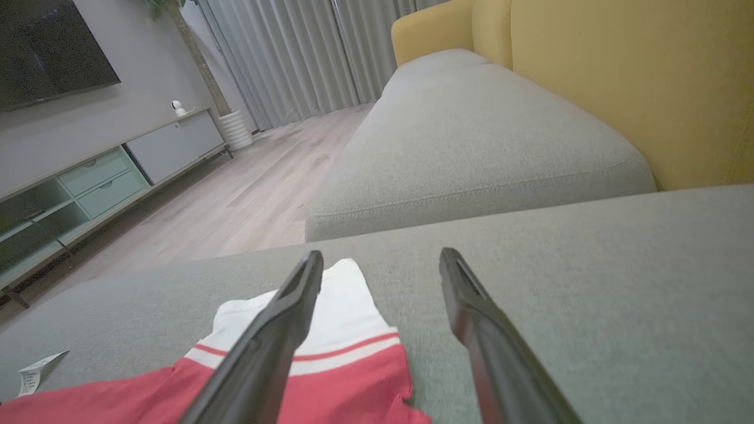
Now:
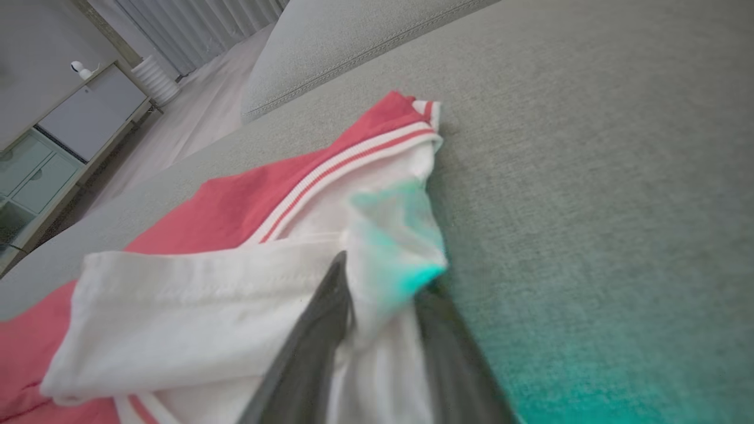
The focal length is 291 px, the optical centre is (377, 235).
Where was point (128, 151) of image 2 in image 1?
[191, 183]
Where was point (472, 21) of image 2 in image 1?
[546, 239]
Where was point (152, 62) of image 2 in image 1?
[239, 115]
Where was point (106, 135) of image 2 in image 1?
[178, 166]
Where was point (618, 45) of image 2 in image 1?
[689, 358]
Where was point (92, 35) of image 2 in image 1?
[197, 83]
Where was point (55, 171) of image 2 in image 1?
[123, 185]
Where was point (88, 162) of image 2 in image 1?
[154, 185]
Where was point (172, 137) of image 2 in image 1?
[233, 182]
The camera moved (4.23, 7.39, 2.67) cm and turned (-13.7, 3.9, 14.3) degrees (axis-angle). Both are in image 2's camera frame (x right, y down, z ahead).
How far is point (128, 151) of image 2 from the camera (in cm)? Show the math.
Same point in image 1: (191, 183)
Lens distortion: small
Without the rotation = (191, 183) rotated by (13.7, -3.9, -14.3) degrees = (133, 160)
Disparity in y = 160 − 151 = 9 px, too small to triangulate
Estimated depth ≈ 216.9 cm
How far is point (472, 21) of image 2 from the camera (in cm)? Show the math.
Same point in image 1: (546, 239)
Lens distortion: small
Without the rotation = (546, 239) rotated by (13.7, -3.9, -14.3) degrees = (514, 130)
Disparity in y = 130 − 21 = 109 px
Pixels from centre = 130 − 235 = -105 px
Depth = (focal length × move down − pixels from centre × move ahead) ÷ disparity = (291 × 7.39 − (-105) × 2.67) ÷ 109 = (2150.49 − (-280.35)) ÷ 109 = 2430.84 ÷ 109 = 22.3 cm
